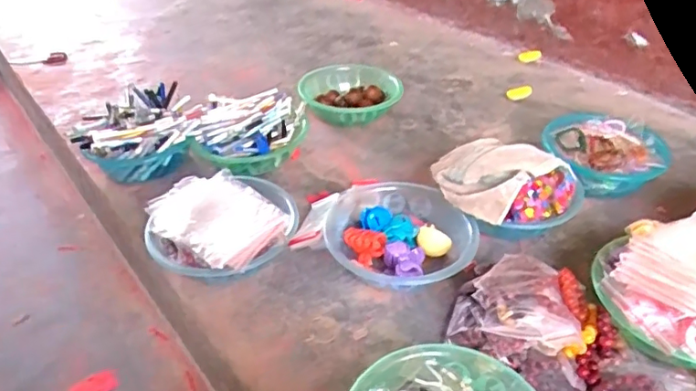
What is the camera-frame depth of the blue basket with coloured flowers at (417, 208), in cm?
91.3
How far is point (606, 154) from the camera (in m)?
1.035
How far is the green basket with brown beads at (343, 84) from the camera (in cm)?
129.7
